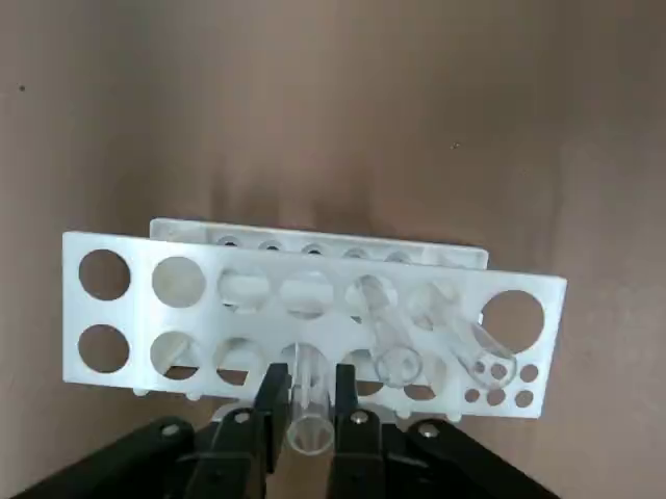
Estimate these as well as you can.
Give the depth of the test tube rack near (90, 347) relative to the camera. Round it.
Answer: Approx. 28 cm.
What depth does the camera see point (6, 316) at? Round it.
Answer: Approx. 28 cm.
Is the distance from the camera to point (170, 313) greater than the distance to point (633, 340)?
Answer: No.
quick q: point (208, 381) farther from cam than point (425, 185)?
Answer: No.
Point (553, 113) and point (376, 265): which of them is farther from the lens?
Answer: Point (553, 113).
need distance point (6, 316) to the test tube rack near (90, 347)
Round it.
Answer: Approx. 6 cm.
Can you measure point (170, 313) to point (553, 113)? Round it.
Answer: Approx. 26 cm.
